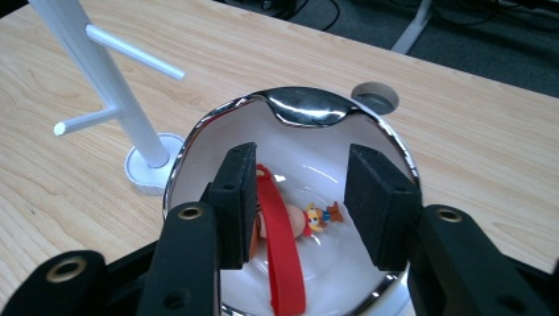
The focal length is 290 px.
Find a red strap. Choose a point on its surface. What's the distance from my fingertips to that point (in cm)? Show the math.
Where the fingertips would meet: pixel (301, 174), depth ≈ 11.2 cm
Red strap: pixel (282, 250), depth ≈ 16.6 cm
Ahead = object depth - fingertip depth = 16.6 - 11.2 = 5.4 cm
Right of the fingertips ≈ -0.7 cm
Down from the fingertips ≈ 4.7 cm
Straight-line distance = sqrt(ahead^2 + right^2 + down^2) = sqrt(5.4^2 + (-0.7)^2 + 4.7^2) = 7.2 cm
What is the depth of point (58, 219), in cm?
24.2
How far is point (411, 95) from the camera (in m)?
0.302
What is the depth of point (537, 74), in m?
1.201
